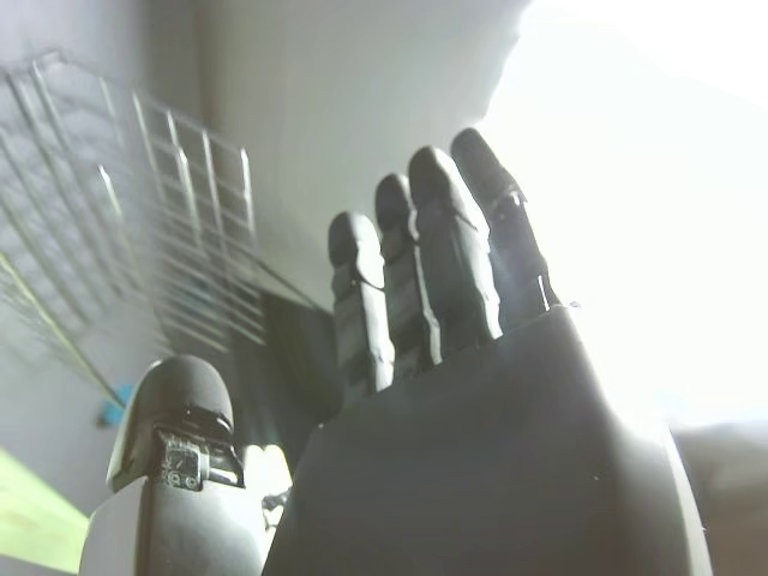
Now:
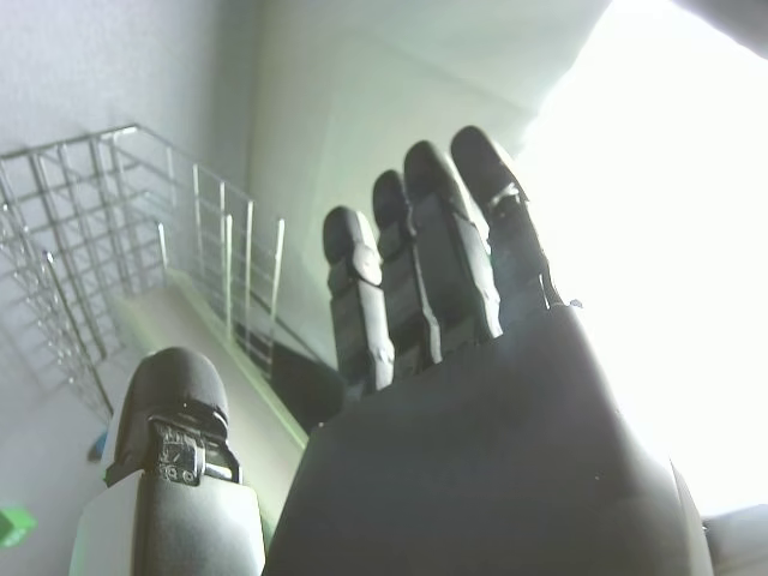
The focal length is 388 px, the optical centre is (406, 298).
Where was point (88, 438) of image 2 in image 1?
[88, 405]
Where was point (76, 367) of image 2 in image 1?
[56, 340]
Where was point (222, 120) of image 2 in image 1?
[164, 45]
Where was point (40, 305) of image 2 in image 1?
[1, 278]
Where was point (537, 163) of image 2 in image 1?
[528, 66]
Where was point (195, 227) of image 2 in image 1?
[155, 175]
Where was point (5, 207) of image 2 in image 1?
out of view
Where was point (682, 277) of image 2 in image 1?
[685, 185]
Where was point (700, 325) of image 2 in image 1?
[702, 235]
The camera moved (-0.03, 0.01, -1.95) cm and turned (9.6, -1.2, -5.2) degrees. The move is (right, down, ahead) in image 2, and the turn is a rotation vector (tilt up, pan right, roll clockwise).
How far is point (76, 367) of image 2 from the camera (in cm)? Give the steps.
Same point in image 1: (56, 340)
Lens distortion: small
Without the rotation = (56, 340) rotated by (-9.6, 1.2, 5.2) degrees = (57, 374)
Disparity in x = 57 - 76 = -19 px
Pixels from centre = 57 - 406 = -349 px
Depth = (focal length * move right - pixels from centre * move ahead) / disparity = (388 * (-0.03) - (-349) * (-1.95)) / (-19) = (-11.64 - 680.55) / (-19) = -692.19 / (-19) = 36.4 cm
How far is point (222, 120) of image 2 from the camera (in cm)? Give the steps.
Same point in image 1: (164, 45)
Lens distortion: small
Without the rotation = (164, 45) rotated by (-9.6, 1.2, 5.2) degrees = (215, 114)
Disparity in x = 215 - 222 = -7 px, too small to triangulate
Depth by eye: about 37.1 cm
